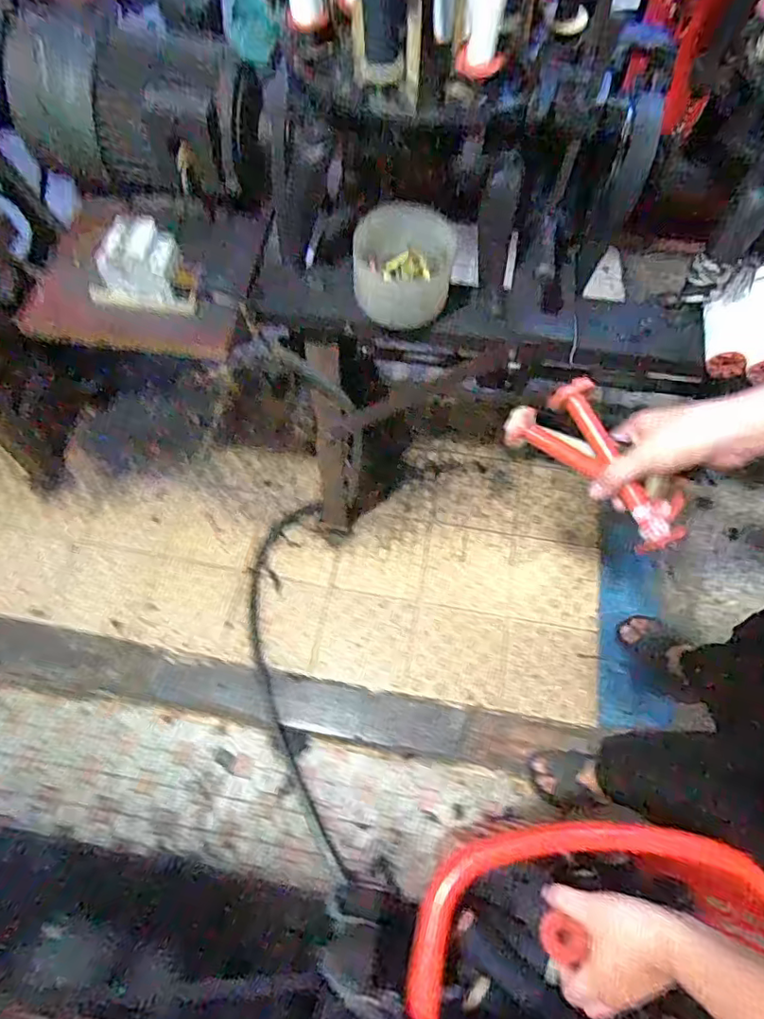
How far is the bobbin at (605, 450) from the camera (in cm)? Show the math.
Edge pixels: (555, 390), (677, 541)
Physical size: about 16.5 cm
Size in the image = sqrt((677 - 555)^2 + (541 - 390)^2) = 194 px
Focal length: about 550 px
Distance from the camera = focal length * physical size / size in the image = 550 * 16.5 / 194 = 46.8 cm
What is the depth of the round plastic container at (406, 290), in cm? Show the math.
Edge pixels: (403, 202), (403, 331)
Physical size: about 15.6 cm
Size in the image = 331 - 202 = 129 px
Distance from the camera = focal length * physical size / size in the image = 550 * 15.6 / 129 = 66.5 cm
